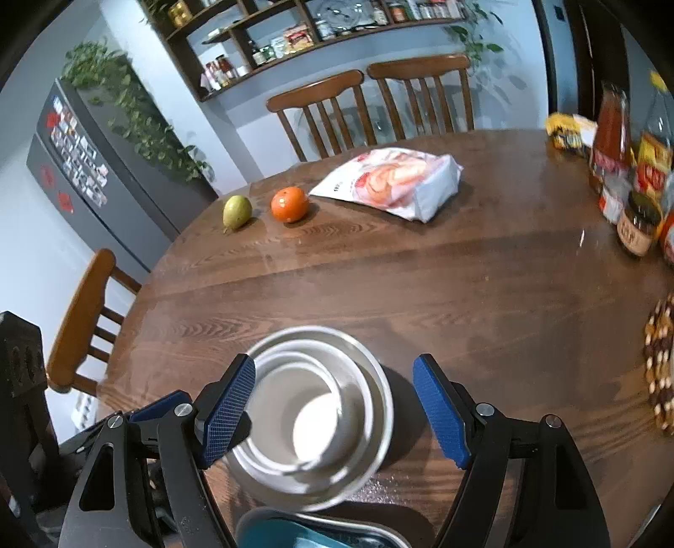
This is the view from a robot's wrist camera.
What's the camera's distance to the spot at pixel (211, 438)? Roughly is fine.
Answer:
7cm
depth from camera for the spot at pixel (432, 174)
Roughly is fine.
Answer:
26cm
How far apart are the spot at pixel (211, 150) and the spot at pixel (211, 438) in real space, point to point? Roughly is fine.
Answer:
141cm
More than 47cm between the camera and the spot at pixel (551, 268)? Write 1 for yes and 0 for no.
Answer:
0
